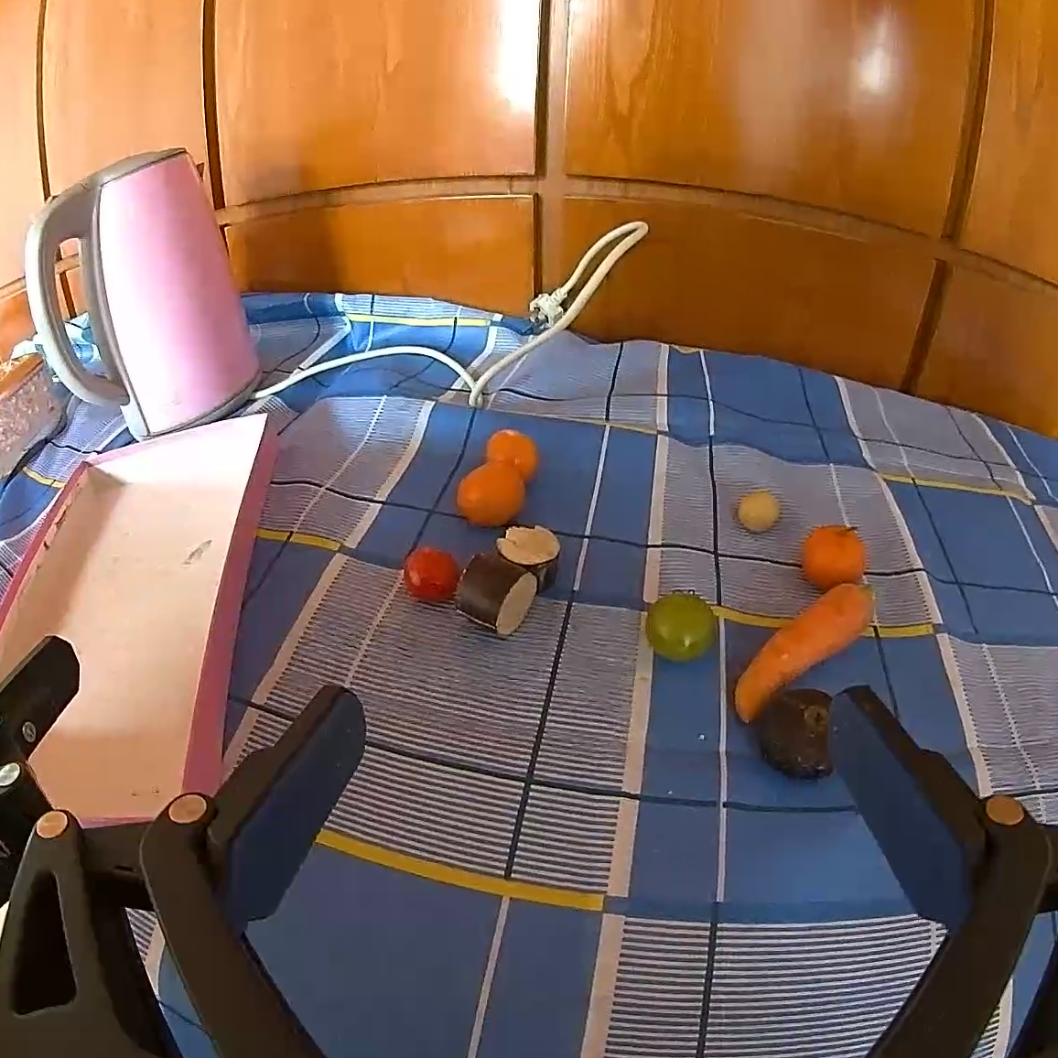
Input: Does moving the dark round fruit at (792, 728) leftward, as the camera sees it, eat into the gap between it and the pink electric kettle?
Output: yes
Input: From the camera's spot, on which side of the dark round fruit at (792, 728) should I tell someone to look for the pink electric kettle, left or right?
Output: left
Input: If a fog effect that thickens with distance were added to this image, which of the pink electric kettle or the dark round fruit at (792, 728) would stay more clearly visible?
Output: the dark round fruit
